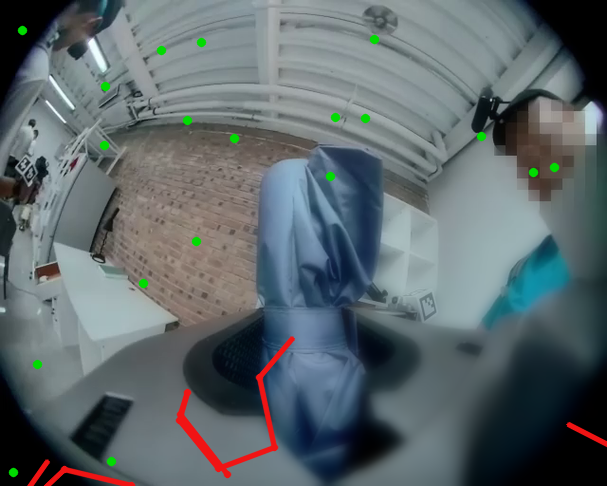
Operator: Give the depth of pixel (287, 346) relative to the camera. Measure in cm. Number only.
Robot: 8.6
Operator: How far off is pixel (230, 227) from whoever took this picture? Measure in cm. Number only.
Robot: 93.0
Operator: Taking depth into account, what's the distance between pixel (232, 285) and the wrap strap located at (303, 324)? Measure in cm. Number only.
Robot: 90.8
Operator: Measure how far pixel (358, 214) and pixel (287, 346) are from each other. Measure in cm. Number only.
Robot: 10.6
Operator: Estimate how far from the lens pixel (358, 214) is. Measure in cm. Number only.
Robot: 9.8
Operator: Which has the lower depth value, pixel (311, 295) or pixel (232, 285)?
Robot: pixel (311, 295)
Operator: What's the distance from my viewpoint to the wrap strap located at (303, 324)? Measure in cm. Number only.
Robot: 9.0
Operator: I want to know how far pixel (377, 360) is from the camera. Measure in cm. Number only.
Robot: 6.7
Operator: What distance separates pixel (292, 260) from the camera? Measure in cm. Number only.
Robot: 9.7
